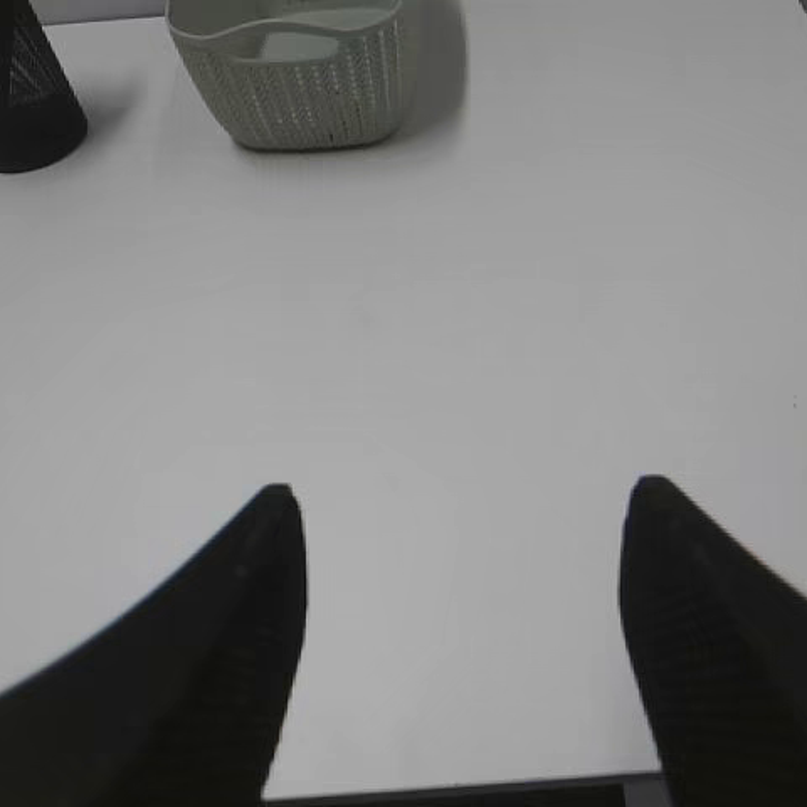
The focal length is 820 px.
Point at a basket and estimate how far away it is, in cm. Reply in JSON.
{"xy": [310, 78], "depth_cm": 48.9}
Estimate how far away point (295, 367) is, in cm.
43.2
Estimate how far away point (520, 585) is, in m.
0.35
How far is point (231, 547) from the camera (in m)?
0.10
